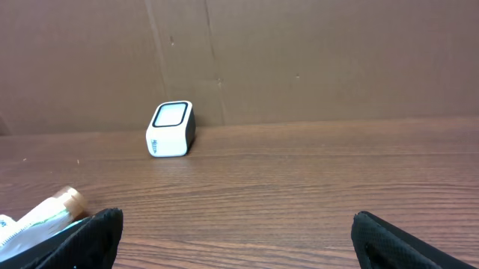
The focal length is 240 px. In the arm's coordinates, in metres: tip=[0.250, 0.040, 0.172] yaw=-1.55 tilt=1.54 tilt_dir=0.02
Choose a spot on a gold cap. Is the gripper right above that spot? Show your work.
Gold cap: at (70, 197)
Where the gripper would land: below the picture
Offset right in the picture: about -0.263 m
Offset up in the picture: about 0.204 m
Picture right, in the arm's axes = (cos(yaw), sin(yaw)) = (cos(-1.55), sin(-1.55)) = (0.021, -1.000)
Picture up, in the arm's axes = (-sin(yaw), cos(yaw)) = (1.000, 0.021)
Move = offset right * picture right + offset up * picture up = -0.263 * (0.021, -1.000) + 0.204 * (1.000, 0.021) = (0.198, 0.267) m
Target = tip + move = (0.250, 0.040) + (0.198, 0.267) = (0.448, 0.307) m
Length of the move = sqrt(0.198^2 + 0.267^2) = 0.332 m
Lined up (within 0.02 m)? 0.332 >= 0.02, so no
